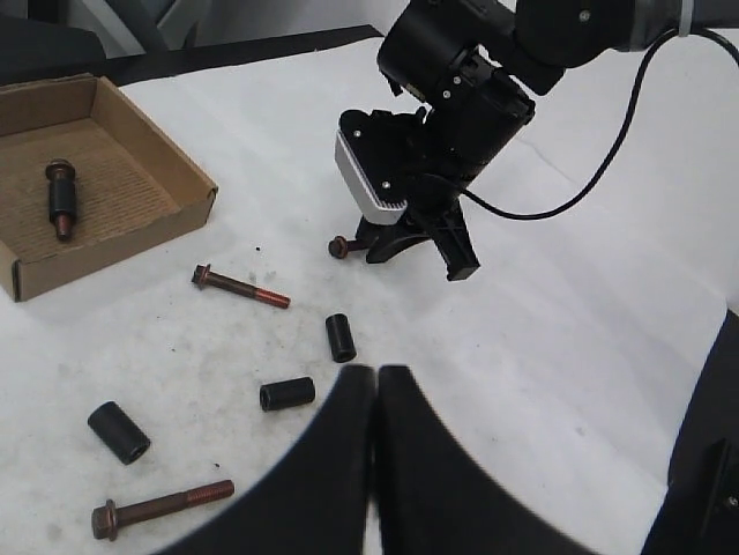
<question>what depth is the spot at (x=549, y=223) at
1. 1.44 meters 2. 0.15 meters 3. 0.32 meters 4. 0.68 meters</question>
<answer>4. 0.68 meters</answer>
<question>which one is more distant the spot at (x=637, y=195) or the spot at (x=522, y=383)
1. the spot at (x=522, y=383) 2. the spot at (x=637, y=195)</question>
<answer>2. the spot at (x=637, y=195)</answer>
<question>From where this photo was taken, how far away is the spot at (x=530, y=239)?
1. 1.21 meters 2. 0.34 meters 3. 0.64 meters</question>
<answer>3. 0.64 meters</answer>
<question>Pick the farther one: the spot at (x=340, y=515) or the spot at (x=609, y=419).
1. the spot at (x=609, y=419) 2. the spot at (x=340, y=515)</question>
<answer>1. the spot at (x=609, y=419)</answer>
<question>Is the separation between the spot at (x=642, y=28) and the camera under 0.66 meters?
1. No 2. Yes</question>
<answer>2. Yes</answer>
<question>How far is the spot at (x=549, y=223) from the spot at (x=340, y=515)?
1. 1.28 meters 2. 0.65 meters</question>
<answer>2. 0.65 meters</answer>
